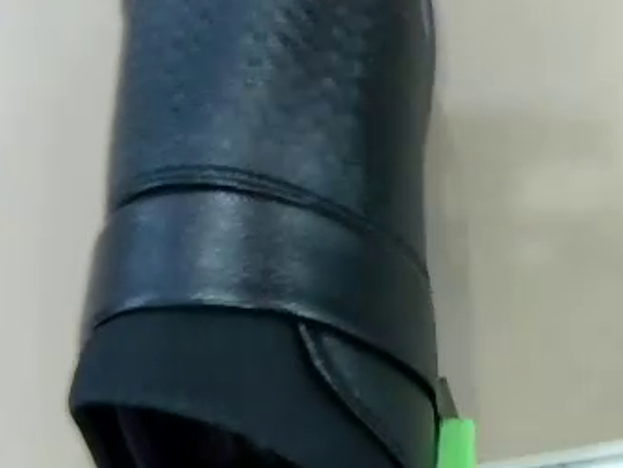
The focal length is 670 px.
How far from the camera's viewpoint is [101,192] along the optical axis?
0.254 meters

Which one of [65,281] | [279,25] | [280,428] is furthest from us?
[65,281]

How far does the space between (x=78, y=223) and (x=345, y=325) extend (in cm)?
18.0

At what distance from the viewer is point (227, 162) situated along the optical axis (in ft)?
0.374

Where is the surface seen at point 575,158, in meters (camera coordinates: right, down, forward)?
(0.091, -0.027, 0.221)

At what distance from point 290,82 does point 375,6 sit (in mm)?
27

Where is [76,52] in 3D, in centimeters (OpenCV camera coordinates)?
(-9.4, -7.1, 24.9)

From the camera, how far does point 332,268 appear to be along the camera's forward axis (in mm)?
110

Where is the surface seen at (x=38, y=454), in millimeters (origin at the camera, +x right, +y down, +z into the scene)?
(-125, 95, 275)

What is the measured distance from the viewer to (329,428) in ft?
0.328

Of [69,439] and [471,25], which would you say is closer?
[471,25]

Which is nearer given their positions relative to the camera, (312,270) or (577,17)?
(312,270)

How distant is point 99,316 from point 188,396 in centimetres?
2.4

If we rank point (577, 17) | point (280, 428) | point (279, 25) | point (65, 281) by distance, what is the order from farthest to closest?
point (65, 281) > point (577, 17) > point (279, 25) > point (280, 428)

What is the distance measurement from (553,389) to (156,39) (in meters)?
0.185

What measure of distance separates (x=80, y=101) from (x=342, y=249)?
17.8 cm

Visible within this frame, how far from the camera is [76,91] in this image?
25.1 centimetres

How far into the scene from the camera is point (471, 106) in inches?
8.89

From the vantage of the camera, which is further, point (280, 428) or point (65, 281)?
point (65, 281)

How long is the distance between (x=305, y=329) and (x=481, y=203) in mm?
141

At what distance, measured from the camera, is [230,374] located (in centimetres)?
9.9

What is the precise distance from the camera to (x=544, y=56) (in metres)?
0.219

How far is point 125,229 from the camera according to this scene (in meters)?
0.116
